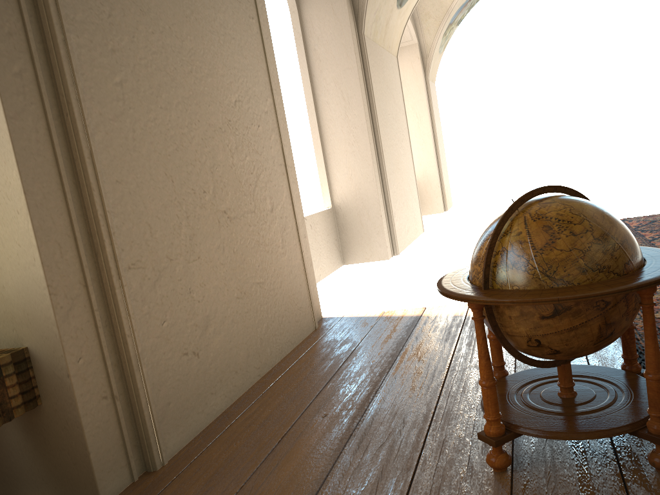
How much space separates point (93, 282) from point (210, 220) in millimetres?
1388

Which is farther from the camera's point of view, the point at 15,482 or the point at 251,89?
the point at 251,89

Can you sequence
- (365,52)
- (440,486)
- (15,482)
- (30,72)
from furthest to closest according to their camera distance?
(365,52) > (15,482) > (30,72) > (440,486)

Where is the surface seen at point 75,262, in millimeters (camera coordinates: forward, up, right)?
(3443, -22, -1532)

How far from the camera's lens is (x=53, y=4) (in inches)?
134

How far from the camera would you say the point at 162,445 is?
3830 mm

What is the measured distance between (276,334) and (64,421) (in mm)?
2528

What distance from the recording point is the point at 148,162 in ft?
13.4

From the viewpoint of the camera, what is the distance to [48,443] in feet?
11.3

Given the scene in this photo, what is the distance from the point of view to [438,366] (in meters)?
4.76

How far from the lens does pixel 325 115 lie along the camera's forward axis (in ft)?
34.8

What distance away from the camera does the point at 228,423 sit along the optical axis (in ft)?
14.3

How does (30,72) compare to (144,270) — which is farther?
(144,270)

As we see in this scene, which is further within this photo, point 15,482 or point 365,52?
point 365,52

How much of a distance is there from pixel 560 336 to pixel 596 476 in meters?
0.73

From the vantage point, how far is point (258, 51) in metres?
6.09

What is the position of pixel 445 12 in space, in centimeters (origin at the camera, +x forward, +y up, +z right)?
(1674, 722, 339)

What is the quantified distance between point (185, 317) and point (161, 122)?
1475mm

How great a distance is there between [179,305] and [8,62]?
6.24 ft

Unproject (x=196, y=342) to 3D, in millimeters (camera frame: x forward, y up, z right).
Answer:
(4376, -641, -1019)

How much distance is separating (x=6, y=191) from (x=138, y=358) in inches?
50.7

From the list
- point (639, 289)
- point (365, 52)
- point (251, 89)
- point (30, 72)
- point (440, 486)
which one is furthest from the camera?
point (365, 52)

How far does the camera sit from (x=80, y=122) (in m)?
3.49
